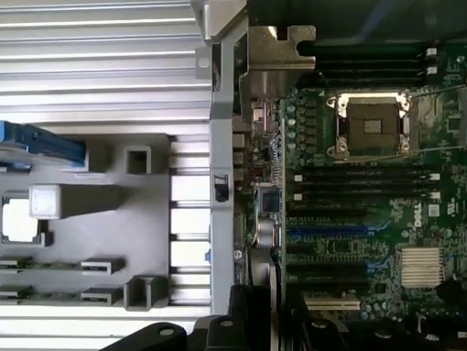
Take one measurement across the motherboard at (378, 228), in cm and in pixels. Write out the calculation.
Physical size ~ 25.6 cm
Endpoints: (378, 88), (378, 317)
Size in pixels = 317 - 88 = 229 px
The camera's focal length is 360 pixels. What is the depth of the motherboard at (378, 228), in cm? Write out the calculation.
Distance = focal length * physical size / size in pixels = 360 * 25.6 / 229 = 40.2 cm
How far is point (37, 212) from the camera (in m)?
0.29
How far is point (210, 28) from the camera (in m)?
0.26
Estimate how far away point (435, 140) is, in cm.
39.7
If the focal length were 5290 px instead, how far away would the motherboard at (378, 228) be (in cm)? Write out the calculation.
Distance = focal length * physical size / size in pixels = 5290 * 25.6 / 229 = 591.4 cm
